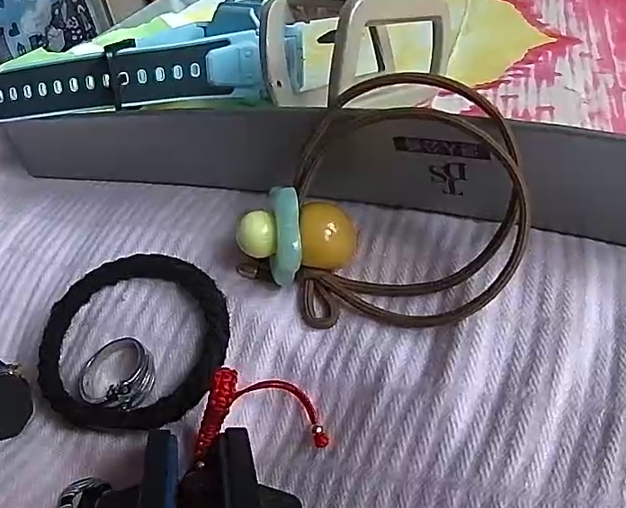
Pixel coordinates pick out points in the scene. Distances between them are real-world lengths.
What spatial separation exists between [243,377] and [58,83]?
0.116 metres

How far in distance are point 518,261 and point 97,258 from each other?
115 millimetres

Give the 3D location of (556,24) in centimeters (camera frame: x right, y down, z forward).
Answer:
(12.6, -11.3, 24.0)

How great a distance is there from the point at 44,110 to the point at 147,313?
8.6cm

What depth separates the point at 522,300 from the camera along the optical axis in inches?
4.44

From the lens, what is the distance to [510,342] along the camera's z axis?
0.348 feet

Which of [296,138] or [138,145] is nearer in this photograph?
[296,138]

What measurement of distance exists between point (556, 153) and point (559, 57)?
129 millimetres

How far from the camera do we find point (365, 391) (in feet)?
0.355

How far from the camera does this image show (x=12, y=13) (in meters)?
0.856

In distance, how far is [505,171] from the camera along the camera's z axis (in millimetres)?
122

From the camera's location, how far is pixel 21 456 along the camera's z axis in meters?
0.107

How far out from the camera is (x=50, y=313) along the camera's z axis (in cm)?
13.8

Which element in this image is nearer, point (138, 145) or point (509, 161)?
point (509, 161)

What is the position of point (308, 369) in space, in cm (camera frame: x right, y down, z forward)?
(-0.1, 2.4, 11.6)

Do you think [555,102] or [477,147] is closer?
[477,147]

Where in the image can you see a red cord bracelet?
[223,392]

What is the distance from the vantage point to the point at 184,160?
6.54 inches
